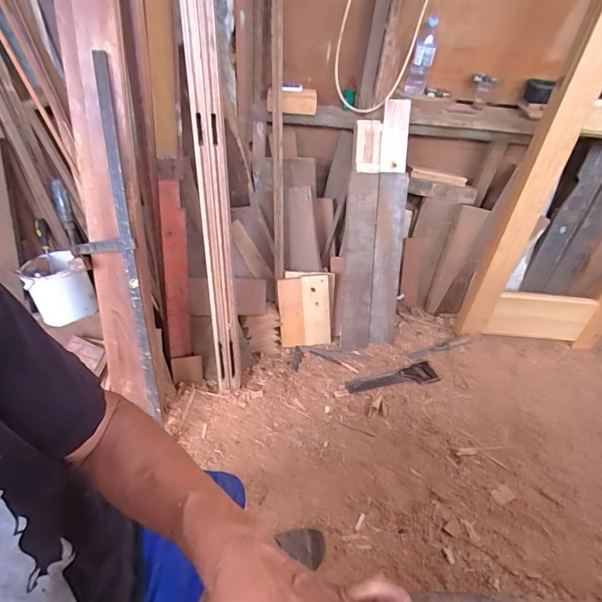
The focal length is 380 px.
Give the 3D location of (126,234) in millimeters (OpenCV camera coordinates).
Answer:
(-438, -168, 960)

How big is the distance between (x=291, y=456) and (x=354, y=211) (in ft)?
2.876

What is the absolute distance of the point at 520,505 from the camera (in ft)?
3.839

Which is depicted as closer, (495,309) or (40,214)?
(40,214)

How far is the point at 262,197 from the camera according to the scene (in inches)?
61.16

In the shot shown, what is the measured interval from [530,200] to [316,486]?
112.6 centimetres

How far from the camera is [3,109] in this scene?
111.3 centimetres

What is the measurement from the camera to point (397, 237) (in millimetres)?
1429

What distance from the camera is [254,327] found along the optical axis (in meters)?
1.497

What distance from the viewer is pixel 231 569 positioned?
26.5 centimetres

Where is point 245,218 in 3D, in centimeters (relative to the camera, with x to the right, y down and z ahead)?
(-22.8, -33.8, 156.4)

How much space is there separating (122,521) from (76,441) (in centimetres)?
15.0

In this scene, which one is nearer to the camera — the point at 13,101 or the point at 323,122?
the point at 13,101

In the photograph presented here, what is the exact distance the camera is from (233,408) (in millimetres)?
1316

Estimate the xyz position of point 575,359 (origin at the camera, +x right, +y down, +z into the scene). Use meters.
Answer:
(1.110, 0.237, 1.539)

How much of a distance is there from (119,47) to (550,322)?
1.722 meters

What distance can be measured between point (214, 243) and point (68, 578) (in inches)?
35.05

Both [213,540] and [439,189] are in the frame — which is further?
[439,189]

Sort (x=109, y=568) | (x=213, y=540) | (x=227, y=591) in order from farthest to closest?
1. (x=109, y=568)
2. (x=213, y=540)
3. (x=227, y=591)

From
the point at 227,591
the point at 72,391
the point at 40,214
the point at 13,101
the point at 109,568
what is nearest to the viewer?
the point at 227,591

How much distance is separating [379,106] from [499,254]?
689 millimetres

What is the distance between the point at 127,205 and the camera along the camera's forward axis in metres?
0.950

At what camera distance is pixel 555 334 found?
5.158 feet
